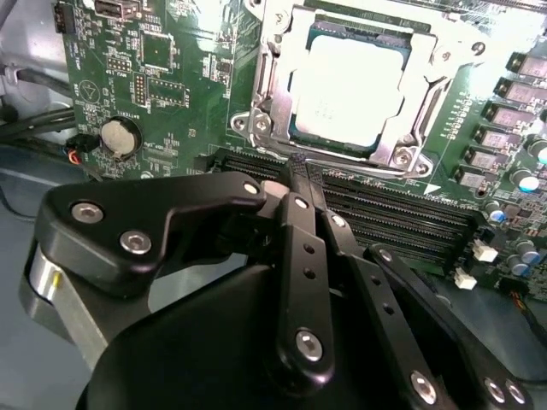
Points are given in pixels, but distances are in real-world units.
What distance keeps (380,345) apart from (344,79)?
0.11 metres

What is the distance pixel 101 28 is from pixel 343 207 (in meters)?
0.15

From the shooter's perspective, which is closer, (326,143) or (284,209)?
(284,209)

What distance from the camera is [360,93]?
5.83 inches

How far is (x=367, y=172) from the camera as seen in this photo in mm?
172

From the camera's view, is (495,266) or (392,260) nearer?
(392,260)

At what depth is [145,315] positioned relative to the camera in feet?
0.23

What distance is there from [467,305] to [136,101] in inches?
8.33

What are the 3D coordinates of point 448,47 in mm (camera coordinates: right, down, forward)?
(71, -63, 136)

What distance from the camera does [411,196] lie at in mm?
175

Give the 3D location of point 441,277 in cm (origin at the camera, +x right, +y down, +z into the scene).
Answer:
(10.0, 4.4, 19.9)

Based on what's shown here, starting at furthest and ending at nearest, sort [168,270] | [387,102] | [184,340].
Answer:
[387,102]
[168,270]
[184,340]

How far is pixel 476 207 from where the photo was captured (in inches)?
6.76

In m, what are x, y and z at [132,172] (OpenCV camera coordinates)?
(-0.084, -0.019, 0.204)

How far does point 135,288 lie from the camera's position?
70 mm

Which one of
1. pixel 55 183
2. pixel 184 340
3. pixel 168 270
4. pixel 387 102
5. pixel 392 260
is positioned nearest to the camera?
pixel 184 340

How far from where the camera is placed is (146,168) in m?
0.20

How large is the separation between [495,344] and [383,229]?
78 mm

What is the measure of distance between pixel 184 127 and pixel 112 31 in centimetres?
5.6

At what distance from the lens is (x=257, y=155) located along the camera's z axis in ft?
0.59

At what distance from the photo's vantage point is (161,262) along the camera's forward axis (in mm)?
72

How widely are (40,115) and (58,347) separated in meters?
0.14

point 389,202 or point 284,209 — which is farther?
point 389,202
